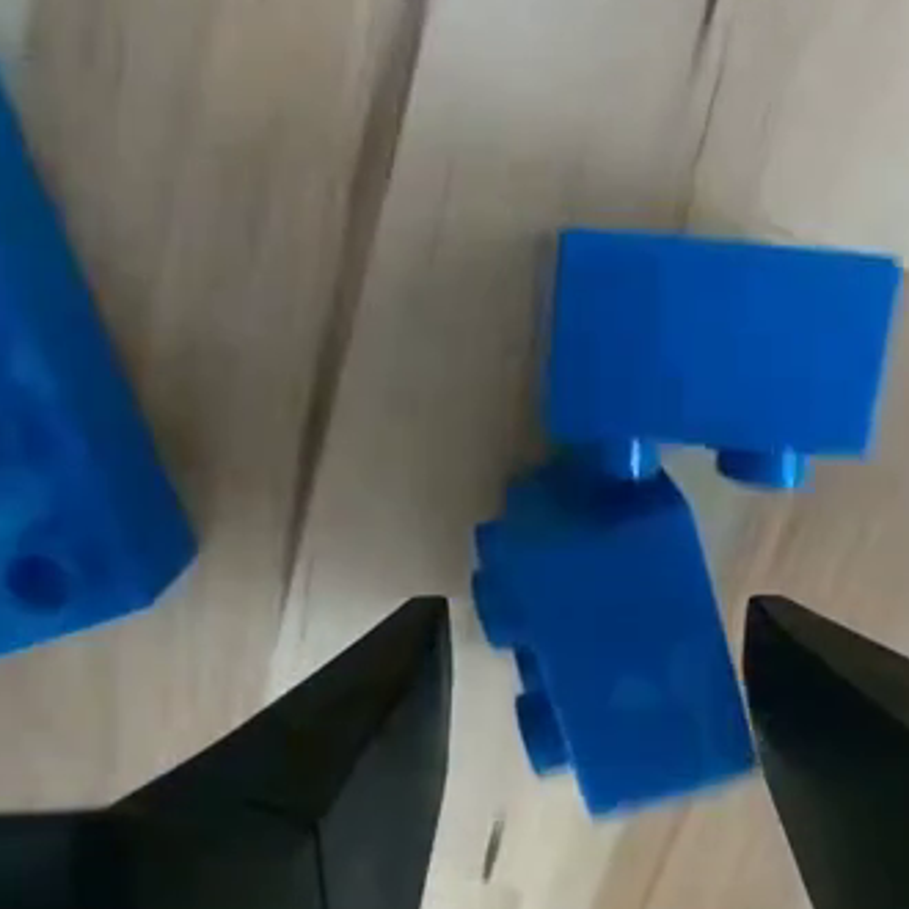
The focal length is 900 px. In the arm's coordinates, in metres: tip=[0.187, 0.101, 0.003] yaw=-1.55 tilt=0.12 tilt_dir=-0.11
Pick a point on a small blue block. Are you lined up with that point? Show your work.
Small blue block: at (596, 599)
Where the gripper would land: (612, 628)
Gap right in the image ≈ -0.004 m
Gap up in the image ≈ 0.009 m
Image right, in the arm's axes = (cos(yaw), sin(yaw)) = (cos(-1.55), sin(-1.55)) = (0.021, -1.000)
Image up, in the arm's axes = (-sin(yaw), cos(yaw)) = (1.000, 0.021)
Move = gap right × image right + gap up × image up = -0.004 × (0.021, -1.000) + 0.009 × (1.000, 0.021) = (0.009, 0.004) m
Goal = tip + move = (0.187, 0.101) + (0.009, 0.004) = (0.196, 0.105) m
Distance to move = √(0.009² + 0.004²) = 0.010 m
Lined up (within 0.02 m)? 0.010 < 0.02, so yes
